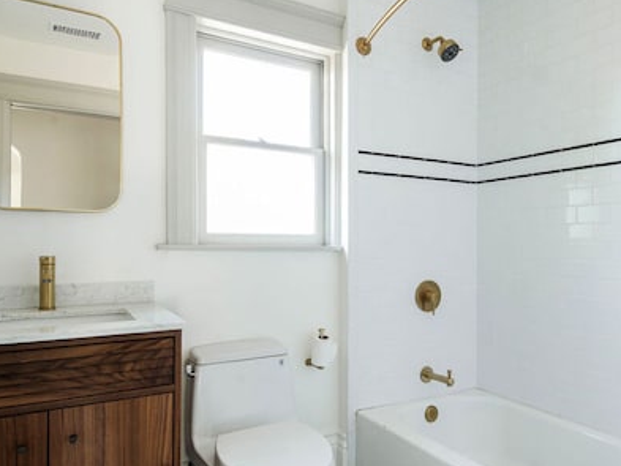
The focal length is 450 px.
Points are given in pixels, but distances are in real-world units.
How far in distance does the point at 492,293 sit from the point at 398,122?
109 cm

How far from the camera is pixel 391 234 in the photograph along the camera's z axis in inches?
91.8

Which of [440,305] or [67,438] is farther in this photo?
[440,305]

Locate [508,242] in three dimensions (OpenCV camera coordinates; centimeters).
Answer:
(108, 5, 244)

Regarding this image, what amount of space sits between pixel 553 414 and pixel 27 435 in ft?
7.23

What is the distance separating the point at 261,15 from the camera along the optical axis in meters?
2.07

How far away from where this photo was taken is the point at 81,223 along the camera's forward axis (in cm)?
174

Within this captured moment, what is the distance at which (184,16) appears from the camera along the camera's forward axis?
1917 mm

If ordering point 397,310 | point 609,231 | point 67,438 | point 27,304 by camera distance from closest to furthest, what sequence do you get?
point 67,438 < point 27,304 < point 609,231 < point 397,310

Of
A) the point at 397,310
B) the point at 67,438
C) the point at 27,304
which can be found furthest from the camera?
the point at 397,310

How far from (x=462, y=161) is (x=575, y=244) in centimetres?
76

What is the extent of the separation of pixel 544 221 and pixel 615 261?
1.27 feet

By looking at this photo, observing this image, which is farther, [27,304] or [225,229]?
[225,229]

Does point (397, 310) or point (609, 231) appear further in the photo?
point (397, 310)

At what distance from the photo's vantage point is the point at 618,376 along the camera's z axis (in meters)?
1.93

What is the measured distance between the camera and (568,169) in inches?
84.6

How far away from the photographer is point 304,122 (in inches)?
91.4

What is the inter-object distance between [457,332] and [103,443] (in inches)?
74.2

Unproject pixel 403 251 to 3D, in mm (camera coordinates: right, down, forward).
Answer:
(494, 101, 2364)

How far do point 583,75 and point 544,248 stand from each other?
33.0 inches

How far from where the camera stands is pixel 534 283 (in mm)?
2295

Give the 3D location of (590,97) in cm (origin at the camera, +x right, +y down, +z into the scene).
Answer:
(129, -63, 207)

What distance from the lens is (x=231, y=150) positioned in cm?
210
